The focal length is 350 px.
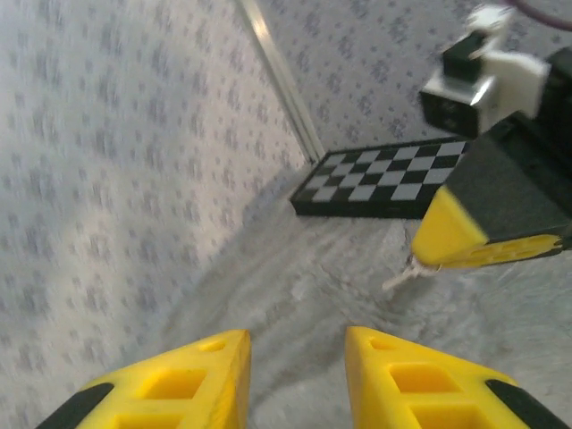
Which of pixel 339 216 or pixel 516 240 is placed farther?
pixel 339 216

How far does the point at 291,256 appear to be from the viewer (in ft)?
2.043

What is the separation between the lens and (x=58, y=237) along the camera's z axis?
1.781 ft

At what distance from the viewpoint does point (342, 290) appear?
0.504m

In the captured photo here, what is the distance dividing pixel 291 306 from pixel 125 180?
1.189ft

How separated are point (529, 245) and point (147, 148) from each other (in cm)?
62.1

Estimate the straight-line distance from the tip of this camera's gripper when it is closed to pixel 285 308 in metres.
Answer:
0.444

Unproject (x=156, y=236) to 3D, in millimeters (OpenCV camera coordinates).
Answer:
(-251, 40, 659)

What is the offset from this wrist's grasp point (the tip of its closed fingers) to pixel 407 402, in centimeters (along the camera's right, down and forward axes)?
(1.8, -0.4, -3.6)

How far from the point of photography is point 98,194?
0.582 m

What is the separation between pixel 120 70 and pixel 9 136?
20.4cm

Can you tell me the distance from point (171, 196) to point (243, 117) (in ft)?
0.832

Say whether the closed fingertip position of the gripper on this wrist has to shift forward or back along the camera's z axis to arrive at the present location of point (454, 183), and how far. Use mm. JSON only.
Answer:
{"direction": "forward", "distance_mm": 80}

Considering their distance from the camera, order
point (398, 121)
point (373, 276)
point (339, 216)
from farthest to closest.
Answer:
1. point (398, 121)
2. point (339, 216)
3. point (373, 276)

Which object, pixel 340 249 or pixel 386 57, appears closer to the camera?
pixel 340 249

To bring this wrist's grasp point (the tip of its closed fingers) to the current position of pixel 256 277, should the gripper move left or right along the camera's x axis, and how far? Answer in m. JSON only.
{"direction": "left", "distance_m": 0.060}

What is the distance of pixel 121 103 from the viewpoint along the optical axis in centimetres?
60.3

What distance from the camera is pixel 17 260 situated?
0.506 metres

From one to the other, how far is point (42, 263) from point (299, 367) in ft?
1.369

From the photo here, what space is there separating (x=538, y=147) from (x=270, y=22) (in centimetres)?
74.7

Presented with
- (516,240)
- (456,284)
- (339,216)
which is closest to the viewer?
(516,240)

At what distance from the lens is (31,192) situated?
516 mm

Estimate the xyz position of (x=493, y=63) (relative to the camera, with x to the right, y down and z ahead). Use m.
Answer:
(0.113, -0.084, 0.193)

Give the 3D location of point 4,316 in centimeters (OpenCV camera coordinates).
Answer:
(-41.1, 14.6, 49.7)

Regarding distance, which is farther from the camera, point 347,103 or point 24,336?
point 347,103

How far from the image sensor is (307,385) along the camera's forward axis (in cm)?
40.9

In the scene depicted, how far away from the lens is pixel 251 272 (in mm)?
634
